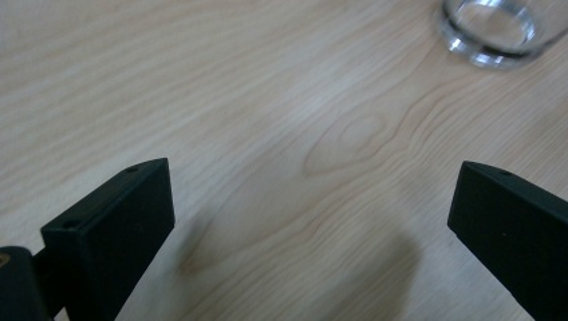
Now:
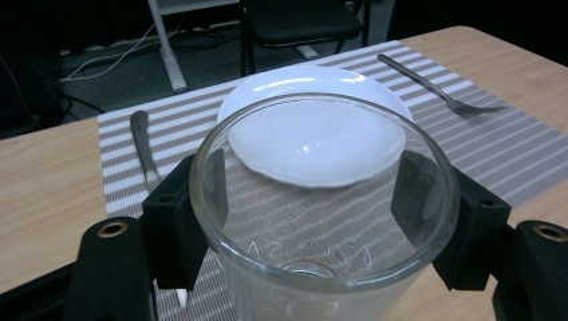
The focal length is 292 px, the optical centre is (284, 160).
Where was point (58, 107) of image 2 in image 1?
out of view
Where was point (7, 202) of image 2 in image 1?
out of view
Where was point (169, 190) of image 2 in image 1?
on the gripper
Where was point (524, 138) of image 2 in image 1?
out of view
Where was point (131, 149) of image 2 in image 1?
out of view
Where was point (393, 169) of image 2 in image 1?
out of view
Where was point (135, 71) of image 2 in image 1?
out of view
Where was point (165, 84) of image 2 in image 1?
out of view
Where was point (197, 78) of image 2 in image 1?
out of view
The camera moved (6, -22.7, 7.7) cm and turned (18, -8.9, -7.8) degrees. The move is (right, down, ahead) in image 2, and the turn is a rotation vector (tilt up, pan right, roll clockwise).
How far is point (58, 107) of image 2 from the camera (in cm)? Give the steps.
Match in image 1: out of view, so can't triangulate
Estimated depth ≈ 128.6 cm
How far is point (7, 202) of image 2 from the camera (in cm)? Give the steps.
Match in image 1: out of view, so can't triangulate
Estimated depth ≈ 25.2 cm
